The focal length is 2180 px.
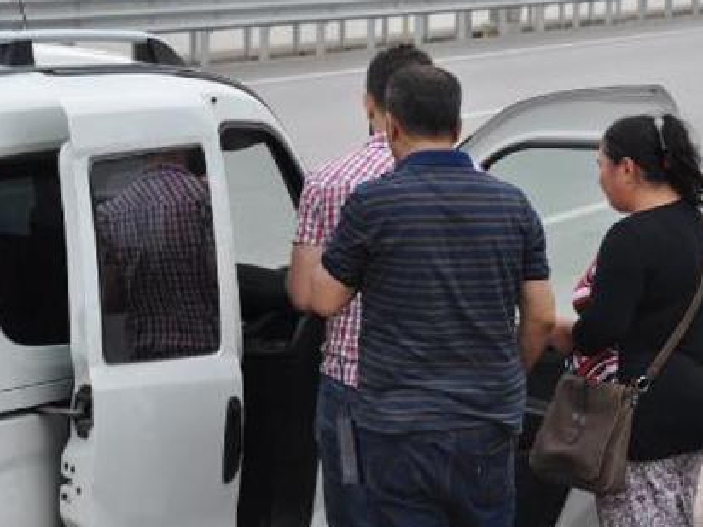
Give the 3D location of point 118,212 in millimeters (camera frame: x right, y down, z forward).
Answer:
(-497, -109, 4684)

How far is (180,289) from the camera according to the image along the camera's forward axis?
16.0 ft

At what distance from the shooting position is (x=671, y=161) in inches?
209

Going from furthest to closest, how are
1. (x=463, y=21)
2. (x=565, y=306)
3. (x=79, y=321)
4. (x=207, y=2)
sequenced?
(x=463, y=21)
(x=207, y=2)
(x=565, y=306)
(x=79, y=321)

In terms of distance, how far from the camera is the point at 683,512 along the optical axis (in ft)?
18.1

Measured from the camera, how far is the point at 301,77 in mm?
22828

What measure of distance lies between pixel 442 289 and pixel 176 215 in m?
0.62

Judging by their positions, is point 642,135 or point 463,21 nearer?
point 642,135

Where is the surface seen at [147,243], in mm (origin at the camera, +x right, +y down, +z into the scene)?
(-445, -45, 4786)

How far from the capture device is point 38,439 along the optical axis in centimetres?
449

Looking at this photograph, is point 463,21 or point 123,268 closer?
point 123,268

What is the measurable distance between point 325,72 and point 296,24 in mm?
2305

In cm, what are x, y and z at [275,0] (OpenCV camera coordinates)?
(-85, -296, 2457)

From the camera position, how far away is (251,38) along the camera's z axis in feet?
85.7

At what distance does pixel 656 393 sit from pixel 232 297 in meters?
1.11

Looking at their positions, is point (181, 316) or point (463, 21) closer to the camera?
point (181, 316)

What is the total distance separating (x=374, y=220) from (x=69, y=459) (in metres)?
0.83

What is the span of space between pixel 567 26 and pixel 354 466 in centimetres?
2954

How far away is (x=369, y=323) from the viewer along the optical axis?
15.8 ft

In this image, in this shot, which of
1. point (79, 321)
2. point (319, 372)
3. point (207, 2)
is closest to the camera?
point (79, 321)

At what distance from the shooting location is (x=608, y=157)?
5.34 meters

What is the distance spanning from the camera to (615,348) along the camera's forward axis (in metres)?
5.32

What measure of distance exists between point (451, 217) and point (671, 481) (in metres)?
1.12
